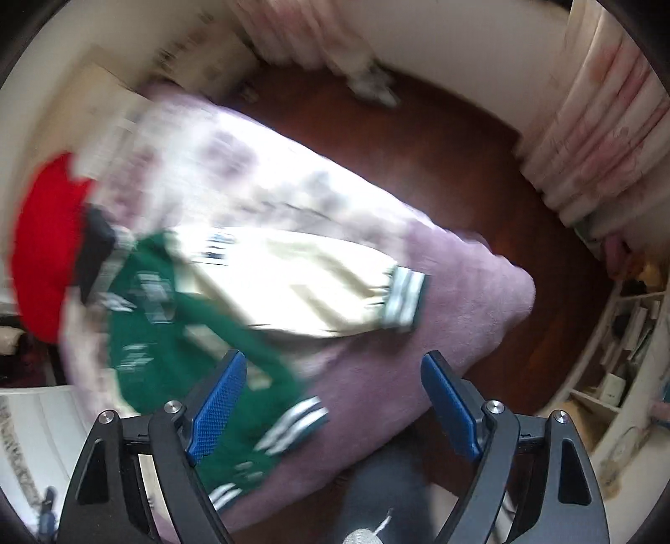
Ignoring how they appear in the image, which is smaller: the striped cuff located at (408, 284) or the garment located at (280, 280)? the striped cuff
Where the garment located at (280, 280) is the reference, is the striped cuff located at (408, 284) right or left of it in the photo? right
